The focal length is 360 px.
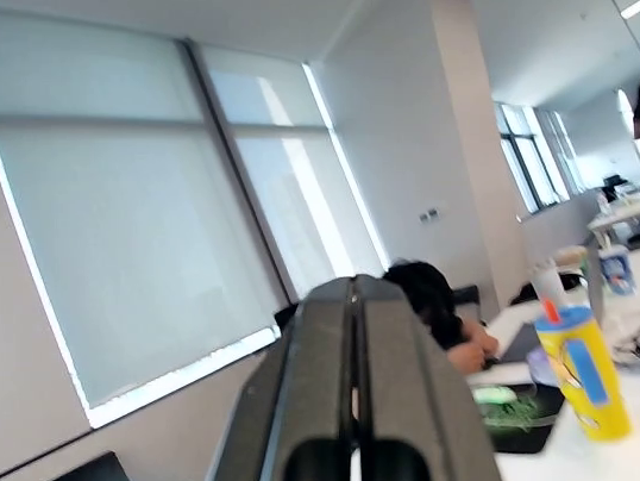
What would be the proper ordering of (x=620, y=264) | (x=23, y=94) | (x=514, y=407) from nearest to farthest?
(x=514, y=407), (x=620, y=264), (x=23, y=94)

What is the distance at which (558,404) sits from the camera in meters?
0.652

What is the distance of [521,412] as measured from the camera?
0.676 metres

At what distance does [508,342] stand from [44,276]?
1.785 m

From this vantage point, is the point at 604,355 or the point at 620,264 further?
the point at 620,264

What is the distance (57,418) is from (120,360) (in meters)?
0.298

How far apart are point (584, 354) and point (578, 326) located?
1.59 inches

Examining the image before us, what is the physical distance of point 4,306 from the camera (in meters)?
1.395

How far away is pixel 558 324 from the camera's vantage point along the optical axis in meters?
0.524

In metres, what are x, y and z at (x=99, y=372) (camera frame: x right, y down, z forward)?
(-0.922, 0.553, 1.526)

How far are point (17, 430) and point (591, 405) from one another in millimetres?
1722

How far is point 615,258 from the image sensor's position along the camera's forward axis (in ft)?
3.569

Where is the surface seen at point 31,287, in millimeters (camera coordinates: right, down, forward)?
(-1129, 189, 1473)

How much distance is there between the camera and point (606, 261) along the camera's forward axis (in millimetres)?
1104

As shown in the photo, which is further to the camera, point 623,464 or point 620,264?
point 620,264

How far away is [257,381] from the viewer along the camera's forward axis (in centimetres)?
6.3

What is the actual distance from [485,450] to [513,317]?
1.479m

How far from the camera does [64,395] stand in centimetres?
139.7

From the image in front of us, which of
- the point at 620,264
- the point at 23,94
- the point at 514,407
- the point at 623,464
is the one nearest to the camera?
the point at 623,464

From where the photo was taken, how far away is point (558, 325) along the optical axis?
52.1cm

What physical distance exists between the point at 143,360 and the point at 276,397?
6.030ft

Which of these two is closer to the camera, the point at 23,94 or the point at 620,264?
the point at 620,264

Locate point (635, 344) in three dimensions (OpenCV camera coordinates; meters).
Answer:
(0.690, 0.226, 0.732)
